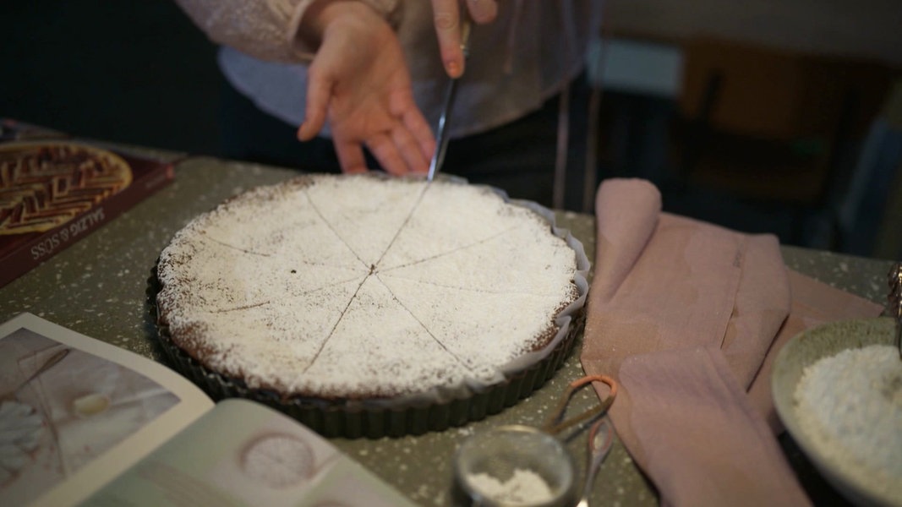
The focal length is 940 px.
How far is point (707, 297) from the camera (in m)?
0.61
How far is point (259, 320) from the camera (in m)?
0.56
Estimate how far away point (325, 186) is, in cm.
72.0
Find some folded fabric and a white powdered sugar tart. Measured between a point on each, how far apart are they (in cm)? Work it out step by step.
Folded fabric: at (695, 346), depth ~ 55.9 cm
White powdered sugar tart: at (372, 293), depth ~ 59.8 cm
Gap across the image ~ 19.8 cm
Depth gap = 59.8 - 55.9 = 3.9 cm
Straight-line distance = sqrt(gap across the image**2 + depth gap**2) = sqrt(19.8**2 + 3.9**2) = 20.2 cm
